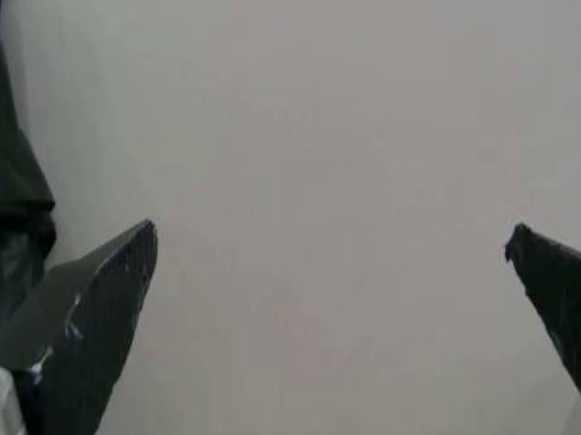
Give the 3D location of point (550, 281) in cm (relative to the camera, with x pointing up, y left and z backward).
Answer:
(-1.2, -6.2, -9.9)

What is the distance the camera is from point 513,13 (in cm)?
36.1

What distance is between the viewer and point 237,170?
362mm

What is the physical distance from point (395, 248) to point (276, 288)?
0.355ft

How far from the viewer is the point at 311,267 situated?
36.6 cm

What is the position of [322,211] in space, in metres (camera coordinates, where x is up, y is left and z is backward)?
(0.004, -0.028, -0.364)

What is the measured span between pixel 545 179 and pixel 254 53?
0.881 feet

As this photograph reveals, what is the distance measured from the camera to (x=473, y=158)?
0.36 meters

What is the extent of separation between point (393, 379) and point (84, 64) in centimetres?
34.0

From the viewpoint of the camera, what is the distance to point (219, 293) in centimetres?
36.5

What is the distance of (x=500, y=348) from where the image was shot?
0.37 m

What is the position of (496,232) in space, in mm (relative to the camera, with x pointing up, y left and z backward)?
(-10, -183, -368)

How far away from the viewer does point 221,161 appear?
36.1cm

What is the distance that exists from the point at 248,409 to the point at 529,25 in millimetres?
353

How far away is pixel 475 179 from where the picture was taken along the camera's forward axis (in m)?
0.37

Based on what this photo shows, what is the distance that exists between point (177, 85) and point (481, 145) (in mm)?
267

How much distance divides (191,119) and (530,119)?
11.63 inches

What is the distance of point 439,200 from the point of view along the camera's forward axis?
36.6 centimetres
